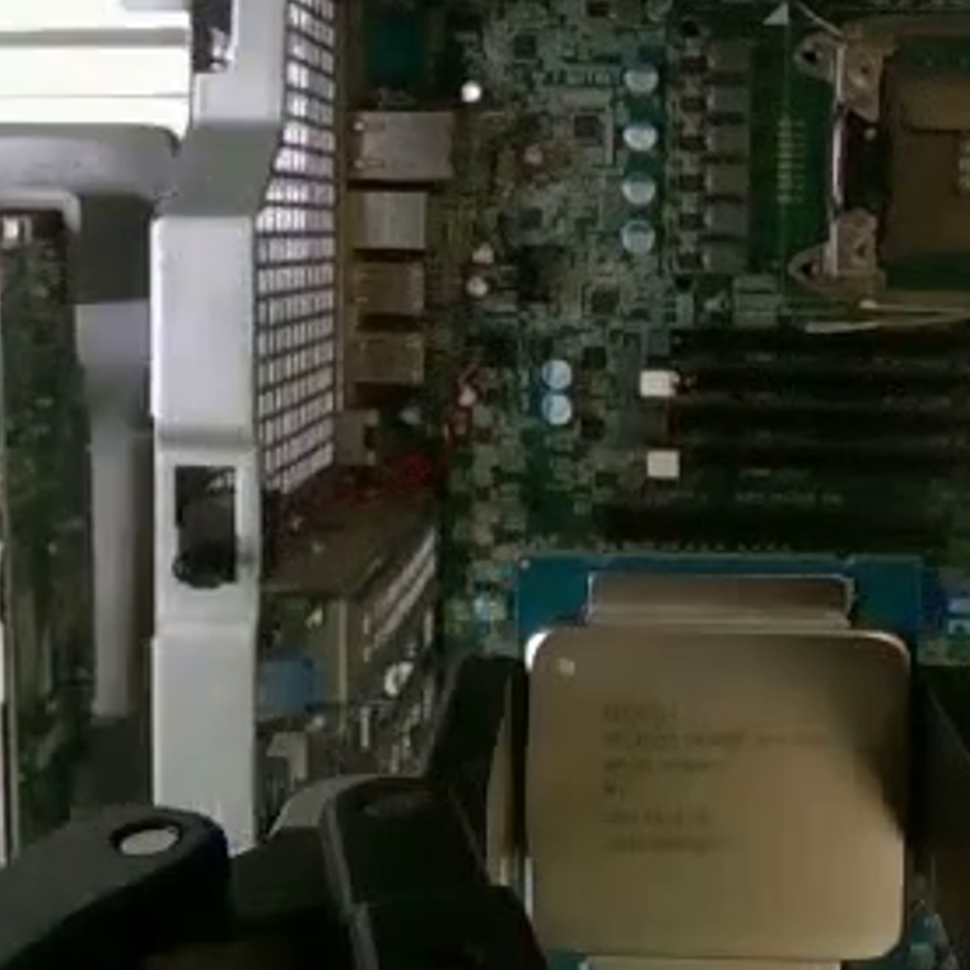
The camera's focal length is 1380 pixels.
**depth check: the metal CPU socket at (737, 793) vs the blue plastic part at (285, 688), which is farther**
the blue plastic part

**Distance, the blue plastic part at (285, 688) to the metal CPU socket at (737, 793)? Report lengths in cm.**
12.7 centimetres

